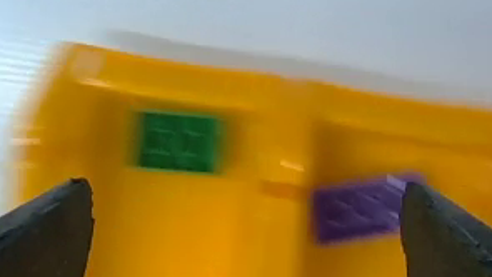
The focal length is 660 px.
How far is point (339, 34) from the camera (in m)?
0.376
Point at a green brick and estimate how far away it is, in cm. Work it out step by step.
Pixel: (177, 141)
Edge pixels: (134, 138), (222, 145)
Apparent size = √((222 − 134)² + (145 − 138)²) = 88 px
Real size ≈ 4.6 cm
Depth = focal length × real size ÷ apparent size = 660 × 4.6 ÷ 88 = 34.5 cm
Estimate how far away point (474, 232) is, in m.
0.108
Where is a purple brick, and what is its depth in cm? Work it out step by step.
Pixel: (362, 209)
Edge pixels: (363, 181), (372, 237)
Apparent size = √((372 − 363)² + (237 − 181)²) = 57 px
Real size ≈ 3.1 cm
Depth = focal length × real size ÷ apparent size = 660 × 3.1 ÷ 57 = 35.9 cm
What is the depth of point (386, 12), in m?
0.378
